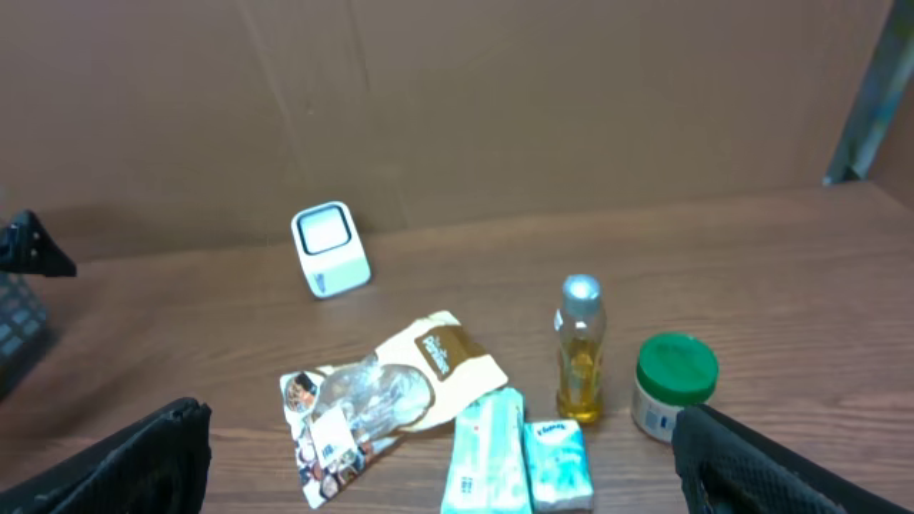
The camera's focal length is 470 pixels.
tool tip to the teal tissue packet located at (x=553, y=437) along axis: 25.0 cm.
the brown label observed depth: 52.5 cm.
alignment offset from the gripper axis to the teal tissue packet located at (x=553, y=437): Right 9.2 cm; down 26.3 cm.
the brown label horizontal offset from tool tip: Left 1.0 cm.
